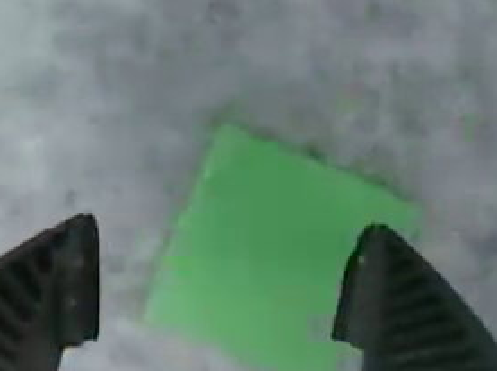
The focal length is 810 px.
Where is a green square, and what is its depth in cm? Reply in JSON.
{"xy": [248, 278], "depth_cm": 13.3}
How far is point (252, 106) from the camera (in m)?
0.140
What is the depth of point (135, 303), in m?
0.145
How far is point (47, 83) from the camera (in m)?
0.140
